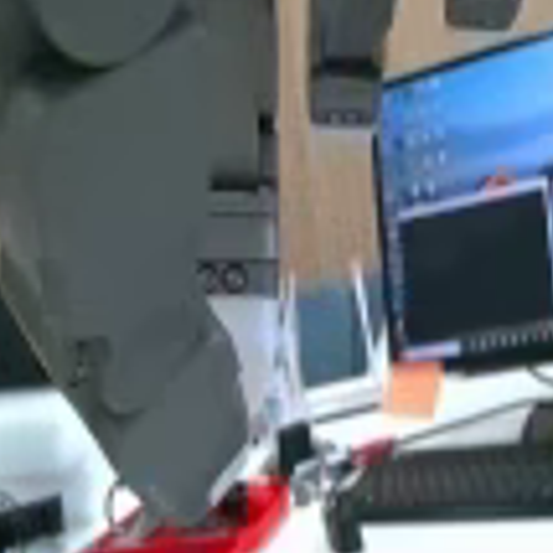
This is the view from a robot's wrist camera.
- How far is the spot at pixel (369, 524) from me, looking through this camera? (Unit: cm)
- The spot at pixel (369, 524) has a depth from the camera of 78.6 cm.
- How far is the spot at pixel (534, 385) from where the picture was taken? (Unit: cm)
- The camera's distance to the spot at pixel (534, 385) comes out to 110.0 cm.
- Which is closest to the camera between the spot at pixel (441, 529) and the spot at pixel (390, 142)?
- Of the spot at pixel (441, 529) and the spot at pixel (390, 142), the shallower in depth is the spot at pixel (441, 529).
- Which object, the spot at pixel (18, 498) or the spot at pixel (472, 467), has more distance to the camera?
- Between the spot at pixel (18, 498) and the spot at pixel (472, 467), the more distant from the lens is the spot at pixel (18, 498).
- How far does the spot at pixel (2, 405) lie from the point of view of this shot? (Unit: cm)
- Along the camera's viewing axis, the spot at pixel (2, 405) is 116.1 cm out.
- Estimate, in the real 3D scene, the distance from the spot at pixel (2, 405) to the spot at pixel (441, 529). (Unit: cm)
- Taking depth into account, the spot at pixel (2, 405) and the spot at pixel (441, 529) are 73.8 cm apart.
